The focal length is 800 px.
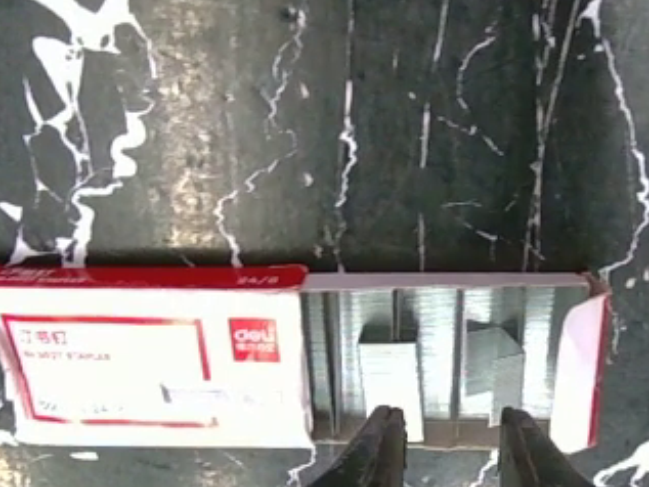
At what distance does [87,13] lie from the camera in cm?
15.9

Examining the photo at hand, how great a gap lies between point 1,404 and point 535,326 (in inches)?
4.94

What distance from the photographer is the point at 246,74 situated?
0.520 feet

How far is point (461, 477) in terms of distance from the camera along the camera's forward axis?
0.19m

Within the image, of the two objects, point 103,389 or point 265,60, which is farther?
point 103,389

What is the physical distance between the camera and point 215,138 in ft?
0.54

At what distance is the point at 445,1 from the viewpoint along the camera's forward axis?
0.15m

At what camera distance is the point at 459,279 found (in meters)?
0.16

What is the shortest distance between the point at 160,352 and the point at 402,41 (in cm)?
7.9

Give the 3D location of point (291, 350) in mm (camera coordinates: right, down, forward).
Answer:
(-6, 22, 166)

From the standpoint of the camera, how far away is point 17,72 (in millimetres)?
166

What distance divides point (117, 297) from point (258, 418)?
0.125 feet

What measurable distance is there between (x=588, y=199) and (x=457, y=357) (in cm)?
4.3

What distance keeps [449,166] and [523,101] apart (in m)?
0.02

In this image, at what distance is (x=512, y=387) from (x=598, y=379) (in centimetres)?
1.9

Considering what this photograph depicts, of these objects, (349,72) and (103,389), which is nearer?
(349,72)

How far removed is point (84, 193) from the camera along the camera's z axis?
0.569 ft

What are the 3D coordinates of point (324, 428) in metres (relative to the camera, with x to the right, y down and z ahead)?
(0.000, 0.041, 0.175)

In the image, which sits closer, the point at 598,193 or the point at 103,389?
the point at 598,193

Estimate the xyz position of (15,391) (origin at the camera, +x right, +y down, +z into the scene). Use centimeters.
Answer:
(-6.6, 3.2, 18.3)

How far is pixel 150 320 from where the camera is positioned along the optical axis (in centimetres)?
16.9
